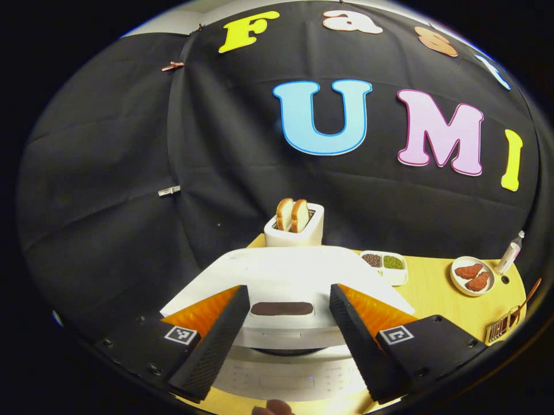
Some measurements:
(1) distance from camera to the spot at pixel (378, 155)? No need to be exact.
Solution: 19 inches
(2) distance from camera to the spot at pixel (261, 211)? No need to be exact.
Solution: 29 inches
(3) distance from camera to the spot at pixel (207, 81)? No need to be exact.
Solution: 22 inches
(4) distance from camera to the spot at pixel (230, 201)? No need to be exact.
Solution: 30 inches
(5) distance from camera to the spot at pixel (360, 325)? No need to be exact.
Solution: 3 inches
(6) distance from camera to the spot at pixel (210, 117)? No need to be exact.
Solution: 25 inches
